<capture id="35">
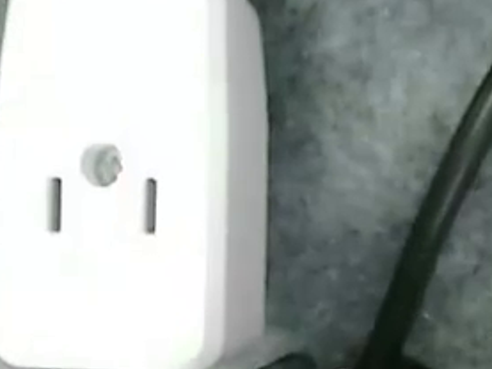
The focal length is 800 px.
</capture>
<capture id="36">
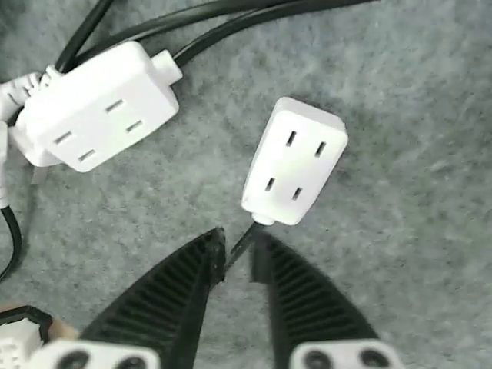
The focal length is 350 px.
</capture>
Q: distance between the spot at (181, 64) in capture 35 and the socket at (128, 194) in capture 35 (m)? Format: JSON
{"estimate_m": 0.017}

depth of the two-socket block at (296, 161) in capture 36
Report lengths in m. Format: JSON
{"estimate_m": 0.139}

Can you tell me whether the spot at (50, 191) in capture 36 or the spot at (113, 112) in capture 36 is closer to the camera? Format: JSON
{"estimate": "spot at (113, 112) in capture 36"}

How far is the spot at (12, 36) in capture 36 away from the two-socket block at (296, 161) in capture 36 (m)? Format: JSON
{"estimate_m": 0.127}

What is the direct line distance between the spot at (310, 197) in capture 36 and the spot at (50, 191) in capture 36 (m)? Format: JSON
{"estimate_m": 0.126}

